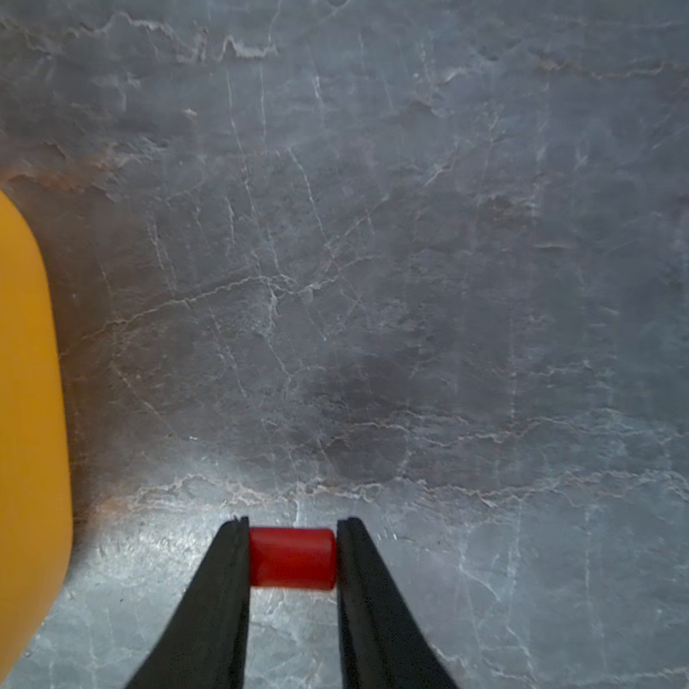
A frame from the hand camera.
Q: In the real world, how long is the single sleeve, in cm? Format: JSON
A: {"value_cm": 1.8}
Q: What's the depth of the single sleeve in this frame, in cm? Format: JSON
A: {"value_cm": 8.3}
